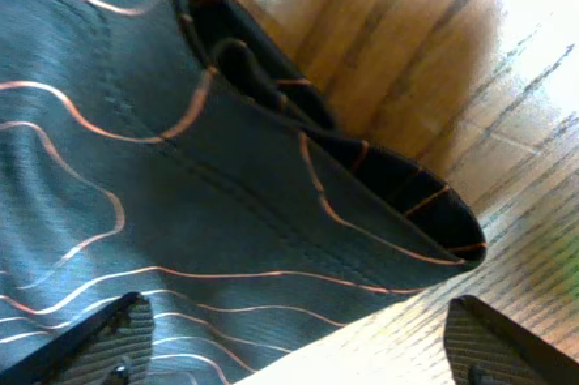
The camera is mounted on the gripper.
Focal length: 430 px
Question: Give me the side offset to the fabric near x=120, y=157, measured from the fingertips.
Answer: Left by 1.3 inches

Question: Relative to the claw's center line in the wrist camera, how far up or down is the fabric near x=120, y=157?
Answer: Up by 1.5 inches

